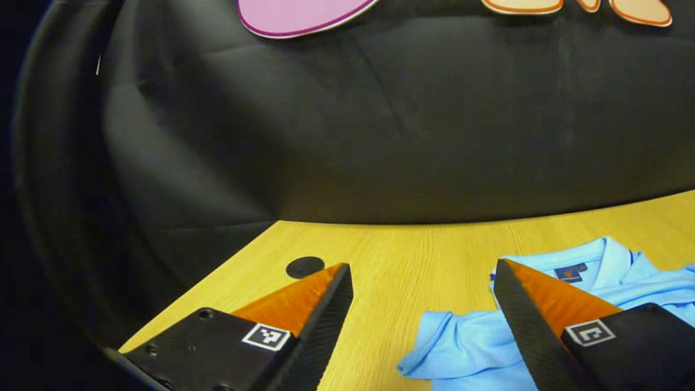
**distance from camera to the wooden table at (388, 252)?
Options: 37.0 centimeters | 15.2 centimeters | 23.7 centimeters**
37.0 centimeters

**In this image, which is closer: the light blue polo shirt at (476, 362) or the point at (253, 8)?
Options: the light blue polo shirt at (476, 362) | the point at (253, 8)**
the light blue polo shirt at (476, 362)

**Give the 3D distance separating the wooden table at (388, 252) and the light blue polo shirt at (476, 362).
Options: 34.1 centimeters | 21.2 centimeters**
21.2 centimeters

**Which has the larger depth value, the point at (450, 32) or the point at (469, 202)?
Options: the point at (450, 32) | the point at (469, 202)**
the point at (469, 202)

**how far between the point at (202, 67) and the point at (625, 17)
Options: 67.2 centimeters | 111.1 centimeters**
67.2 centimeters

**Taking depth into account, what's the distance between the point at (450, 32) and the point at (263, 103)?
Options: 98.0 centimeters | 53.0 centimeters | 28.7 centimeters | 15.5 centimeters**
28.7 centimeters

